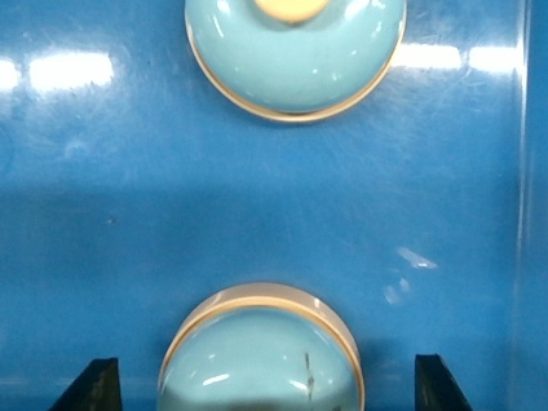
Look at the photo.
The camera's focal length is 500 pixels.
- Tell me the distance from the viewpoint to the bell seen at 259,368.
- About 13.1cm.
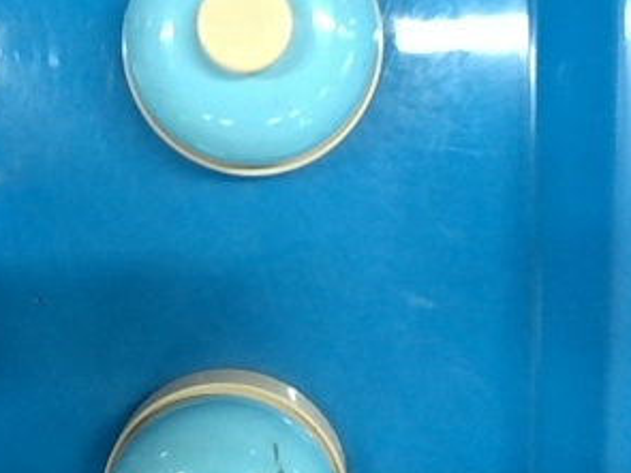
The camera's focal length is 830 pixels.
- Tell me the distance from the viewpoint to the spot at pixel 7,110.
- About 21.3cm.
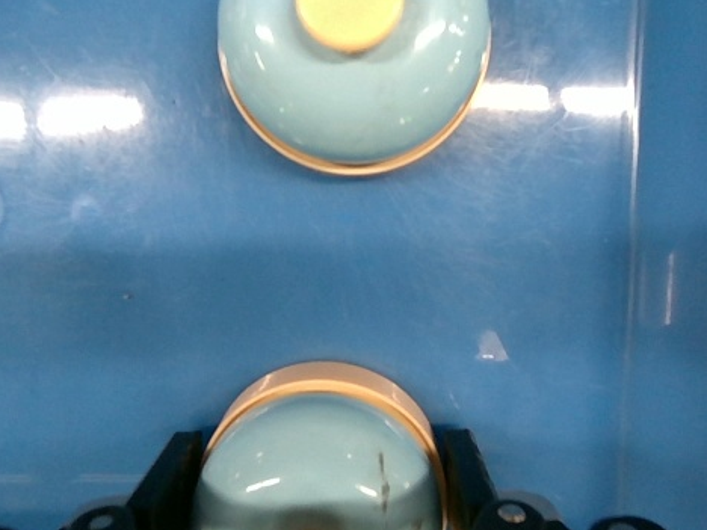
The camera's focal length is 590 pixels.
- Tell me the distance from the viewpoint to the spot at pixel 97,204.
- About 15.2cm.
